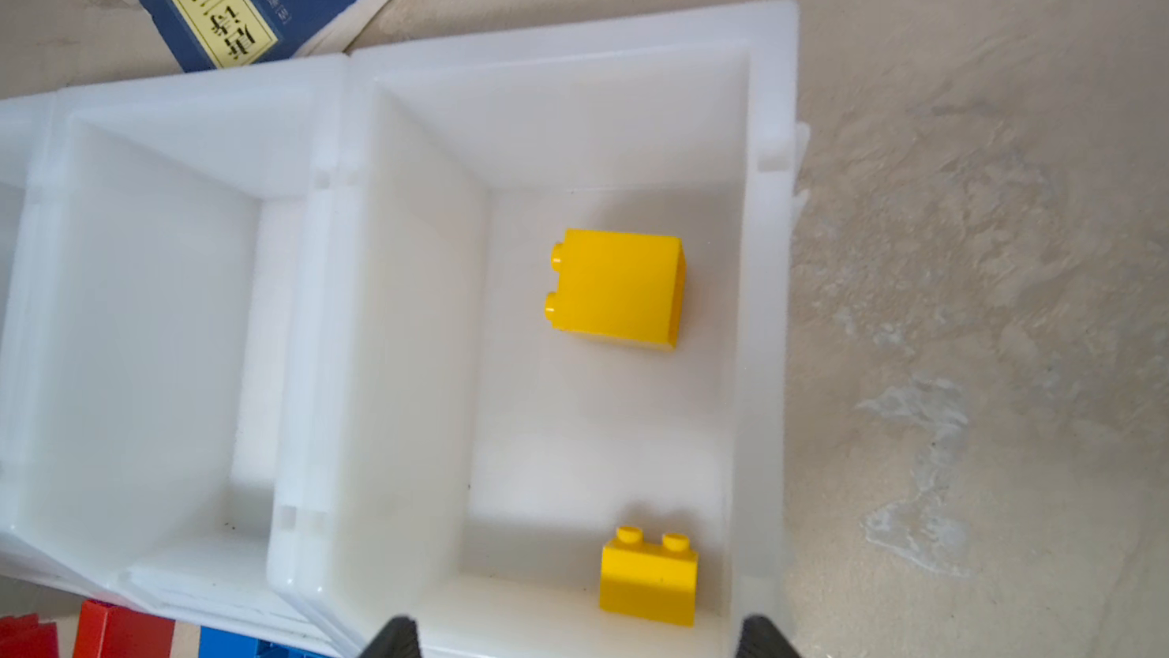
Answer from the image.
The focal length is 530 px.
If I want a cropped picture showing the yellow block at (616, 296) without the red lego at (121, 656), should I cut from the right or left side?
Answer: Left
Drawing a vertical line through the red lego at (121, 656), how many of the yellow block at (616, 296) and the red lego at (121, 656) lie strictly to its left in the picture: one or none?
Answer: None
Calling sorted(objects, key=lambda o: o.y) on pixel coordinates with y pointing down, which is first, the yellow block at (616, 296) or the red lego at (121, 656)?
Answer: The yellow block
